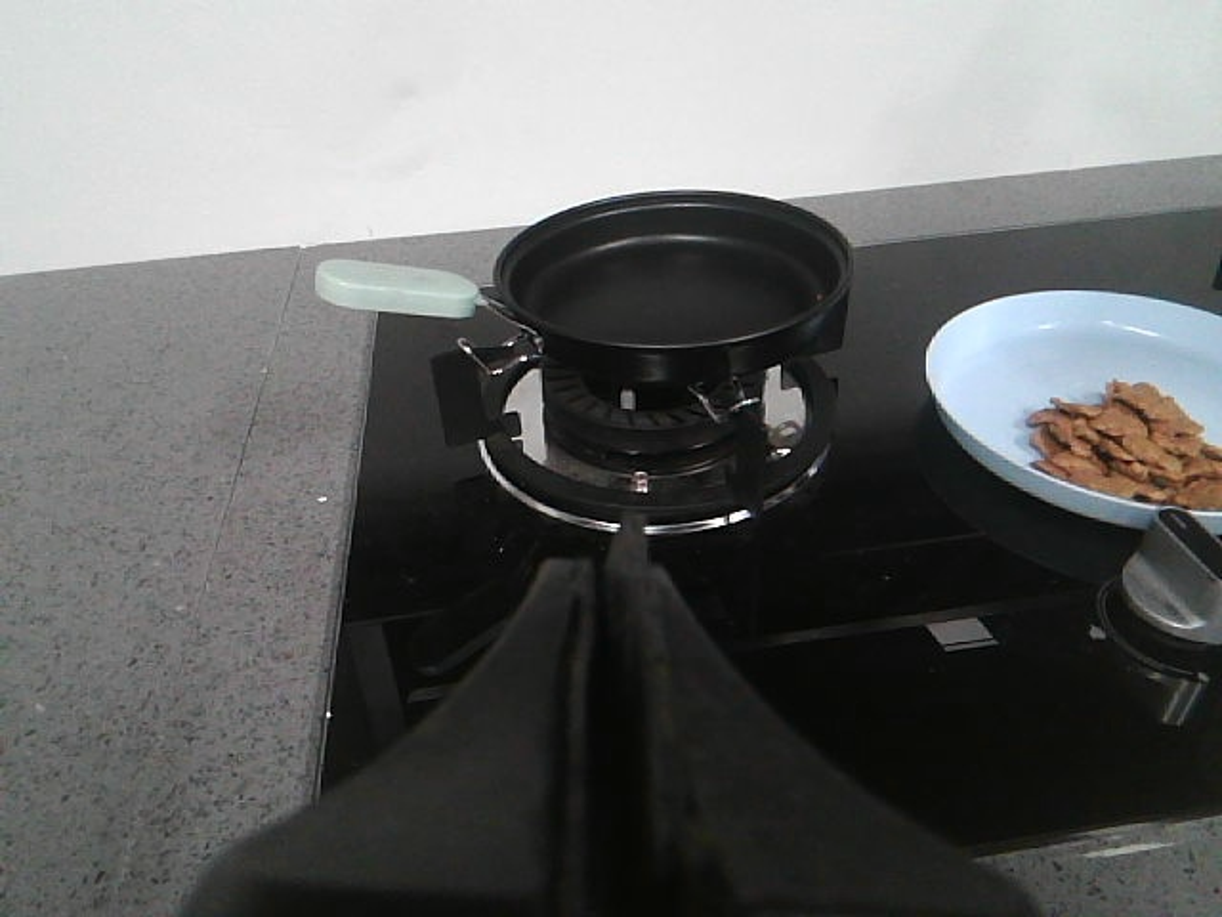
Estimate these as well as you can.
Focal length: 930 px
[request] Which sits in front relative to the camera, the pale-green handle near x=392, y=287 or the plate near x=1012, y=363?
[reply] The pale-green handle is closer to the camera.
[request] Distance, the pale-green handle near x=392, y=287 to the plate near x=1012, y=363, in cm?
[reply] I get 32.3 centimeters.
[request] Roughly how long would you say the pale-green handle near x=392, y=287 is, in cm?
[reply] Around 6.5 centimeters, longest side.
